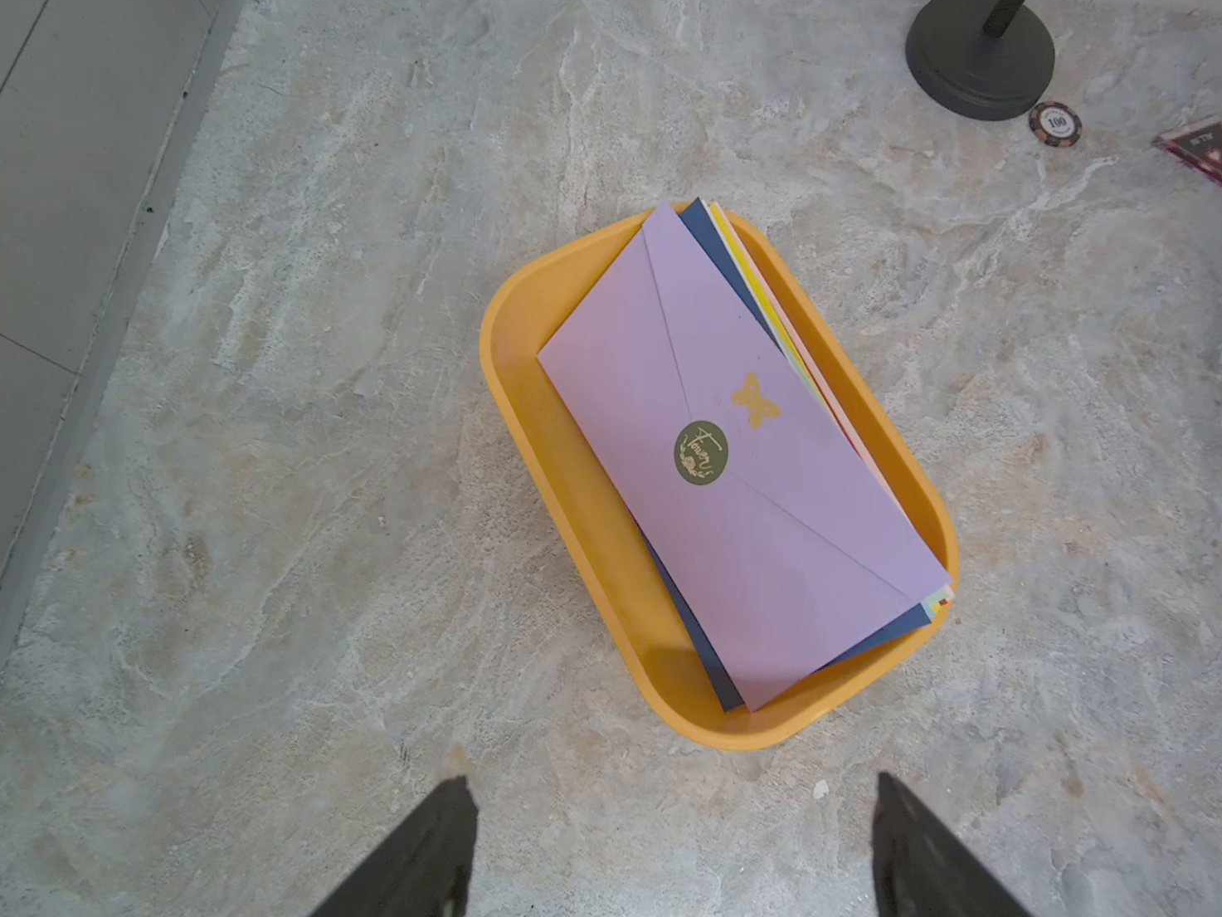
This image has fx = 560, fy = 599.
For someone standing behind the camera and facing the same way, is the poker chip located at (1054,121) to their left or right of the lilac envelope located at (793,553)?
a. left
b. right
b.
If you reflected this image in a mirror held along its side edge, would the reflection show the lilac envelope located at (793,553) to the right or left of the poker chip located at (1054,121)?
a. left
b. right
b.
